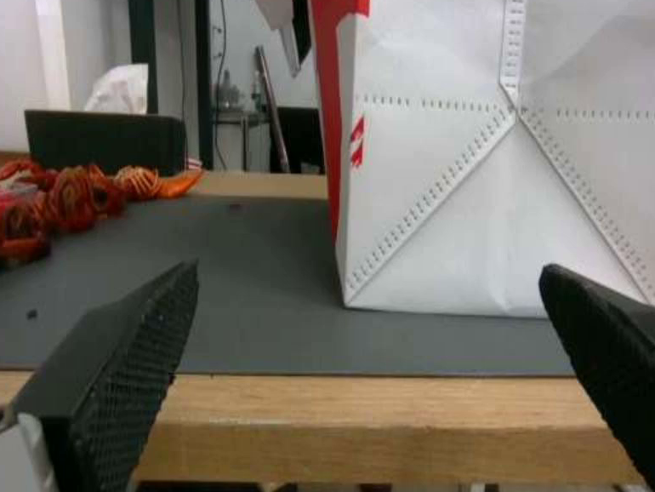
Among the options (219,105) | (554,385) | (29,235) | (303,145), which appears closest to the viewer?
(554,385)

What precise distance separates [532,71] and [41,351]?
286 millimetres

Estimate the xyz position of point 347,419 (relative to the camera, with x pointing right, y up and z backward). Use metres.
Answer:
(0.008, -0.052, -0.163)

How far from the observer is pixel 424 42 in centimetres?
22.6

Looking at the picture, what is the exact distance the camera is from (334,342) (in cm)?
21.7

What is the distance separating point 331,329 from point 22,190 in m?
0.285

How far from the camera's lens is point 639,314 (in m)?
0.085

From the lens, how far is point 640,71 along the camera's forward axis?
8.77 inches

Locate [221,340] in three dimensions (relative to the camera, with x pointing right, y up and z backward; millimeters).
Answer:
(-57, -38, -217)

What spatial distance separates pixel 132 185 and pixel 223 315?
33.0 centimetres

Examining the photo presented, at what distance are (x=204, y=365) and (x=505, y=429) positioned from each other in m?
0.136

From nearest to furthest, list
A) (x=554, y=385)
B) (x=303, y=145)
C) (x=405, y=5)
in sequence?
(x=554, y=385)
(x=405, y=5)
(x=303, y=145)

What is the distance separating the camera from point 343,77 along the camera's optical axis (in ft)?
0.805

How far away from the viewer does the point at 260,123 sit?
92.84 inches

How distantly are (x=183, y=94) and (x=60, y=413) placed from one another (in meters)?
1.144

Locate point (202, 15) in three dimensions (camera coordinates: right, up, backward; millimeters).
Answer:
(-365, 499, -1179)

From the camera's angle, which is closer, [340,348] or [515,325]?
[340,348]

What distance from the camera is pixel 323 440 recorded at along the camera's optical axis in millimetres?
161

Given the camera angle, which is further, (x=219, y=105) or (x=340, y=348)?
(x=219, y=105)

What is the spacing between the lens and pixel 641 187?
0.235 m

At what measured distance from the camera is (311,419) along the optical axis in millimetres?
163

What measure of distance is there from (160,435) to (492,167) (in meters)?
0.203

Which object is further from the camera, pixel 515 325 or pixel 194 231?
pixel 194 231
